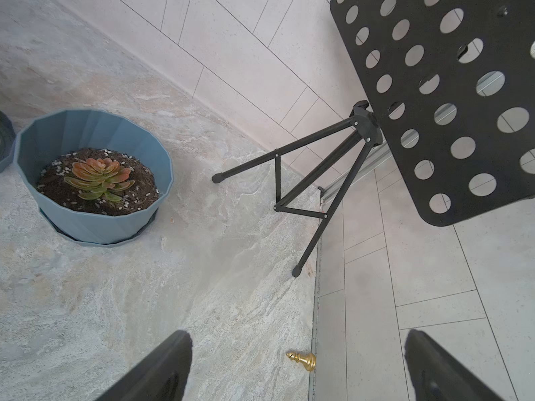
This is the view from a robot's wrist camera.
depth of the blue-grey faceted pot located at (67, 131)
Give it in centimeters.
27.4 cm.

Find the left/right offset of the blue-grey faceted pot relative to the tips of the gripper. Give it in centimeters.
Left by 28.3 cm.

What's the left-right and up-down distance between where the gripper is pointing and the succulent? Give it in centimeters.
Left by 24.9 cm and up by 0.2 cm.

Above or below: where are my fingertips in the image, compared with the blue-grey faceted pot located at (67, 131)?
Below.

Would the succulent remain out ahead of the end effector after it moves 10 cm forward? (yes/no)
Yes.

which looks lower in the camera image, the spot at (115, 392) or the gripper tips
The spot at (115, 392).

